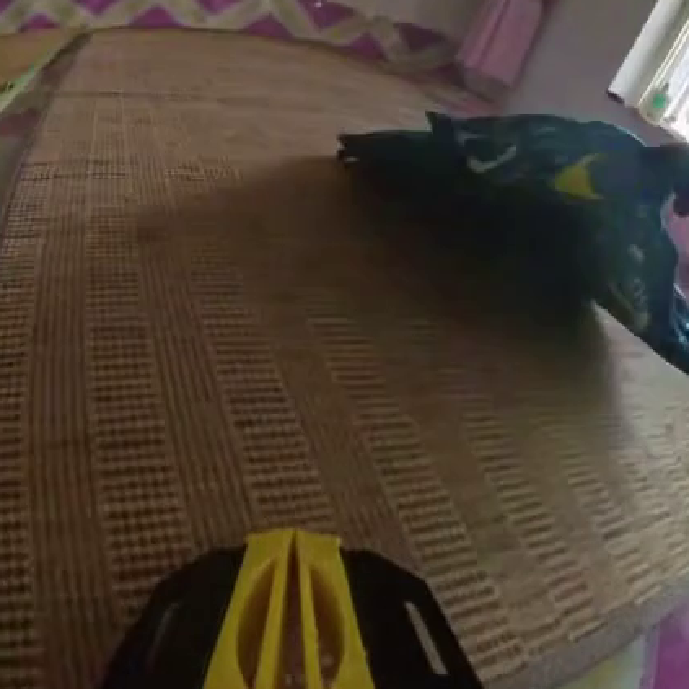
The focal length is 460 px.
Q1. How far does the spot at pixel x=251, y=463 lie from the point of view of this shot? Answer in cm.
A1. 24.5

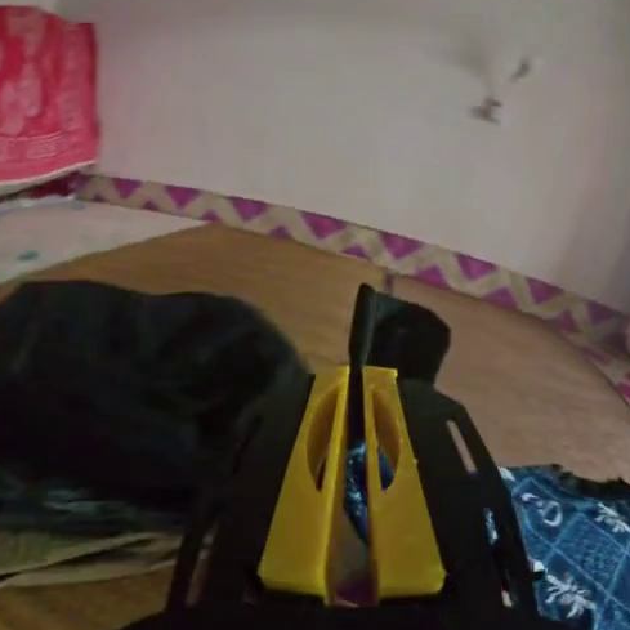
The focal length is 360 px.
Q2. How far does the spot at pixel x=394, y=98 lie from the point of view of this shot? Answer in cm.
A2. 201.3

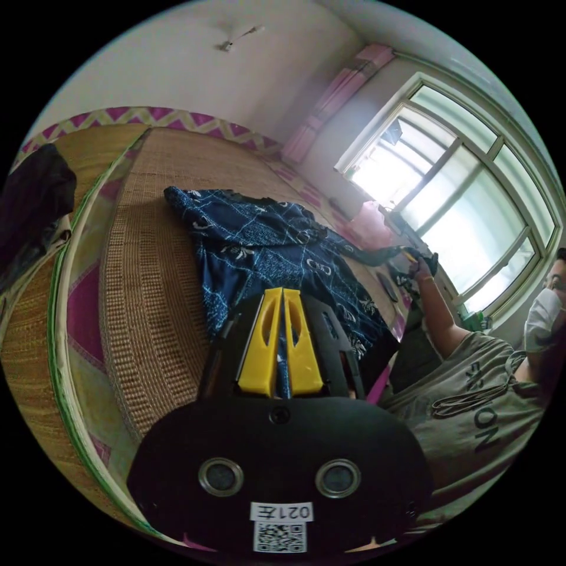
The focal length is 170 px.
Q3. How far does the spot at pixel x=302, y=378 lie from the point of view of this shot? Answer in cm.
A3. 6.5

